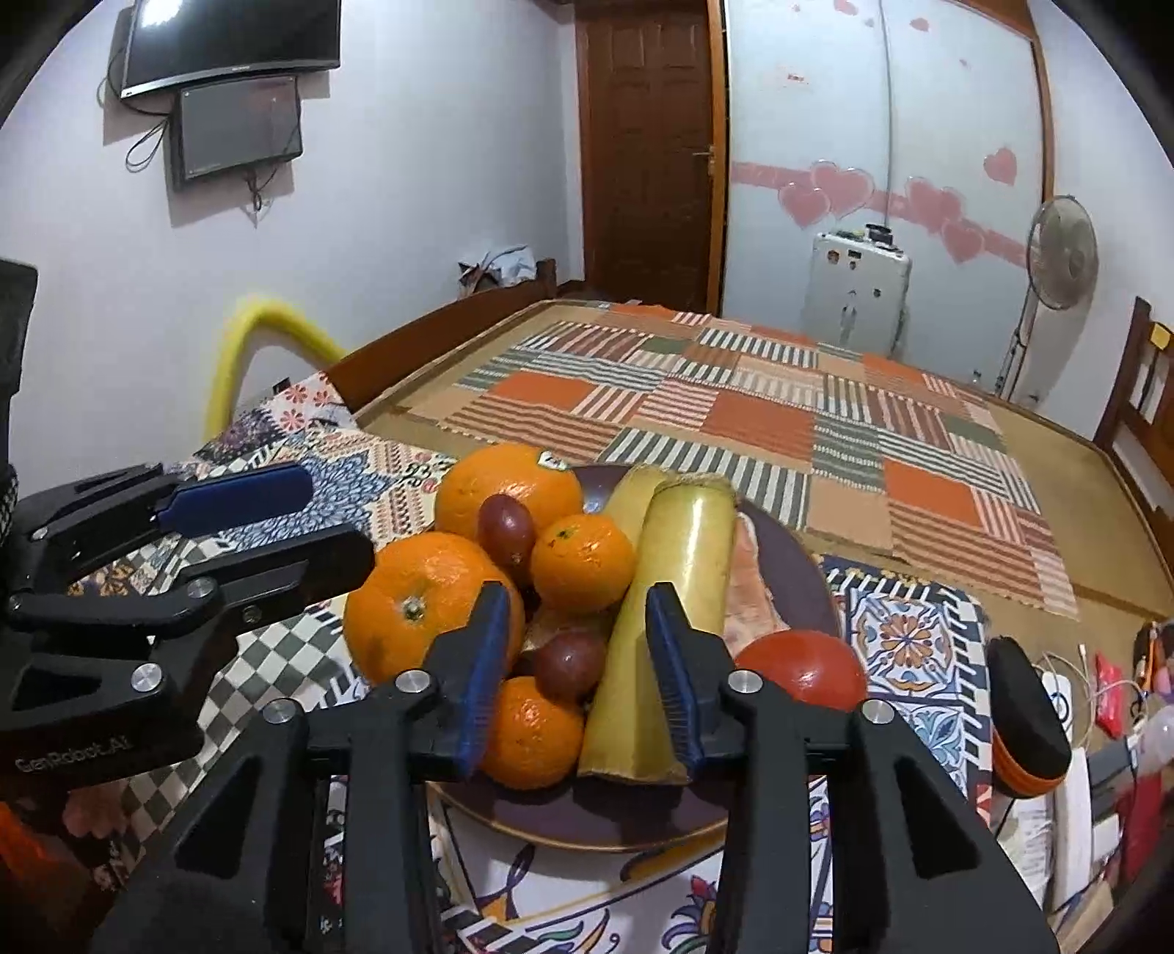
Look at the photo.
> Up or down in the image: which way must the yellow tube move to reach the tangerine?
down
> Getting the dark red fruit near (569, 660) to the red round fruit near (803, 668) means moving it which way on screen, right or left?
right
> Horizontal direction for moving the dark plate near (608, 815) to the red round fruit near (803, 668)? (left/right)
right
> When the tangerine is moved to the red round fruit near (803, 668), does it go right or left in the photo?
right
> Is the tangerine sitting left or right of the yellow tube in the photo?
right
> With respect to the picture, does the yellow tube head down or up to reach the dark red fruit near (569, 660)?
down
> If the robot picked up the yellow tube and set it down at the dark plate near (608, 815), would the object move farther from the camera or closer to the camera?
closer
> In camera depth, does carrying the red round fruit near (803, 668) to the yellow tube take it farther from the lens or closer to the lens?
farther
